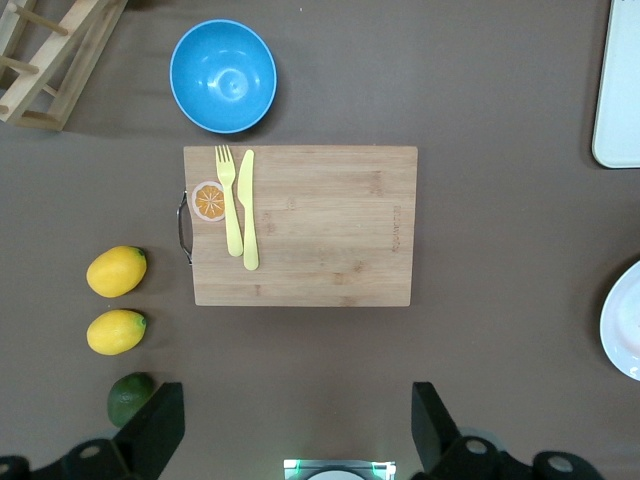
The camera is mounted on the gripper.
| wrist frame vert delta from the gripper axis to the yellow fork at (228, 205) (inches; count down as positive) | -3 |
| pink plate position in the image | no pink plate visible |
